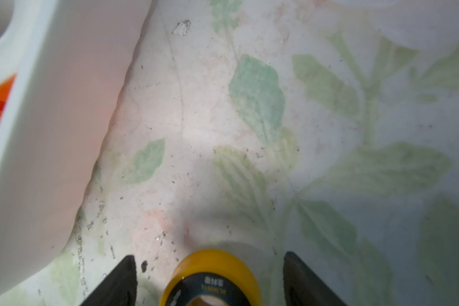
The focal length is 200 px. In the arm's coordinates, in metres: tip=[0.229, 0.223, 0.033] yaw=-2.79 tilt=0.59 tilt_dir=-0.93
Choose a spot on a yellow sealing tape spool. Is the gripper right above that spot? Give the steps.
Yellow sealing tape spool: at (212, 287)
Going straight down, the gripper lands at: (205, 261)
Gap right in the image ≈ 0.003 m
Gap up in the image ≈ -0.009 m
Image right, in the arm's axes = (cos(yaw), sin(yaw)) = (cos(-2.79), sin(-2.79)) = (-0.939, -0.344)
Image up, in the arm's axes = (-sin(yaw), cos(yaw)) = (0.344, -0.939)
Move = gap right · image right + gap up · image up = 0.003 · (-0.939, -0.344) + (-0.009) · (0.344, -0.939) = (-0.006, 0.007) m
Target = tip + move = (0.229, 0.223) + (-0.006, 0.007) = (0.223, 0.230) m
Distance to move = √((-0.006)² + 0.007²) = 0.009 m
Lined up (within 0.02 m)? 0.009 < 0.02, so yes
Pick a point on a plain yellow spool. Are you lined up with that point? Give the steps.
Plain yellow spool: at (218, 262)
Going straight down, the gripper lands at: (205, 261)
Gap right in the image ≈ 0.006 m
Gap up in the image ≈ -0.002 m
Image right, in the arm's axes = (cos(yaw), sin(yaw)) = (cos(-2.79), sin(-2.79)) = (-0.939, -0.344)
Image up, in the arm's axes = (-sin(yaw), cos(yaw)) = (0.344, -0.939)
Move = gap right · image right + gap up · image up = 0.006 · (-0.939, -0.344) + (-0.002) · (0.344, -0.939) = (-0.006, 0.000) m
Target = tip + move = (0.229, 0.223) + (-0.006, 0.000) = (0.223, 0.223) m
Distance to move = √((-0.006)² + 0.000²) = 0.006 m
Lined up (within 0.02 m)? 0.006 < 0.02, so yes
